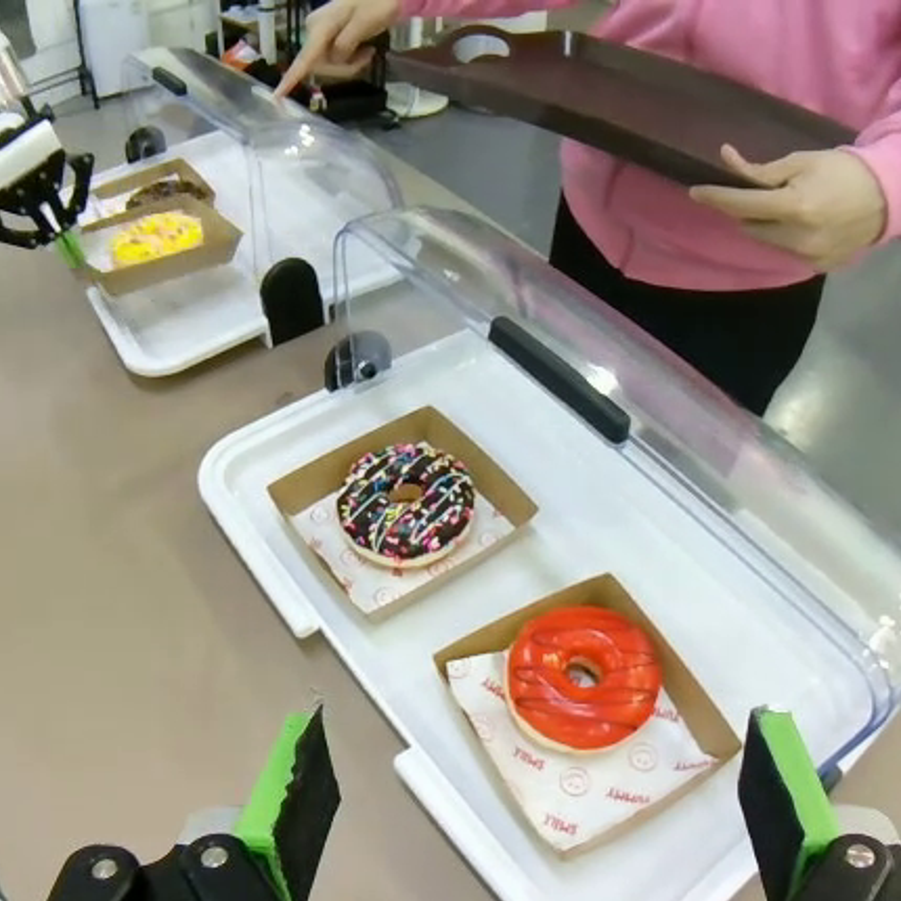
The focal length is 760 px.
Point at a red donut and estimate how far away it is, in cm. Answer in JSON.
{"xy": [583, 669], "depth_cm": 44.4}
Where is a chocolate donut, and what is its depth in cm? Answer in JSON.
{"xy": [405, 501], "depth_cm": 50.2}
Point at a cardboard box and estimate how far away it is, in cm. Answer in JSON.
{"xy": [218, 246], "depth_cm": 64.0}
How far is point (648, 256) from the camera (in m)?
0.74
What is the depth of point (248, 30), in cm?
266.2
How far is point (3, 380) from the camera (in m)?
0.60
